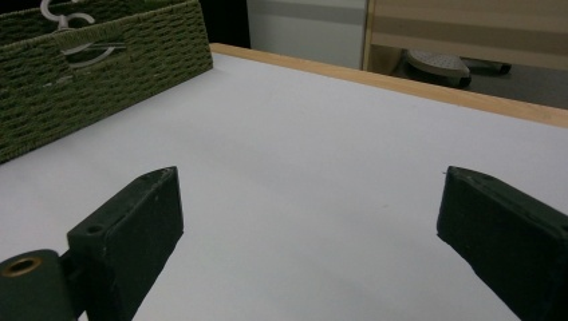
the spot at (533, 166) ↔ the spot at (564, 94) distance (meters)	1.765
the spot at (382, 100) depth estimate (meters)	0.412
basket wall (x, y)	(101, 74)
